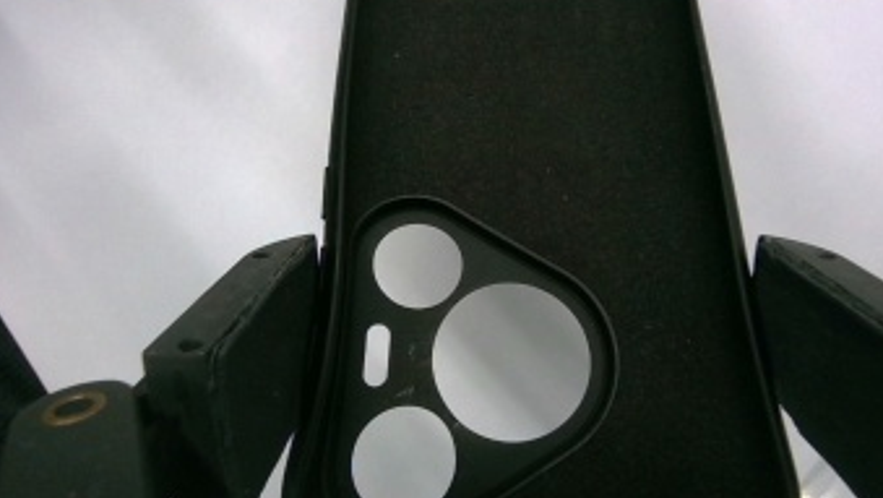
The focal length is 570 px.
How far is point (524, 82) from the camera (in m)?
0.110
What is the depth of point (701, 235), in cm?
9.4
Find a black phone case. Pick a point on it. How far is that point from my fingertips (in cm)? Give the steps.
Where the fingertips would meet: at (527, 264), depth ≈ 11.2 cm
Black phone case: at (527, 118), depth ≈ 10.4 cm
Ahead = object depth − fingertip depth = 10.4 − 11.2 = -0.8 cm
Right of the fingertips ≈ -0.1 cm
Down from the fingertips ≈ -2.7 cm
Total distance = √(ahead² + right² + down²) = √((-0.8)² + (-0.1)² + (-2.7)²) = 2.8 cm
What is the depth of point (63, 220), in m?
0.194
